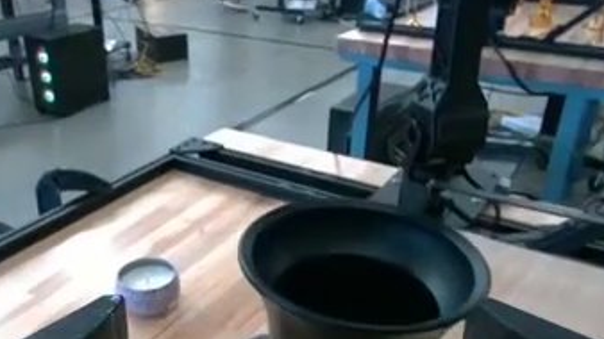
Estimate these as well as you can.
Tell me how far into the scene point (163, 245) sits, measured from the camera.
0.687 m
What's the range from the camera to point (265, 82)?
4.584 m
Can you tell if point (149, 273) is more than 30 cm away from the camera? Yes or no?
yes
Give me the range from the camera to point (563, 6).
2.069 m
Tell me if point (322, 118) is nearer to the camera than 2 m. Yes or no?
no
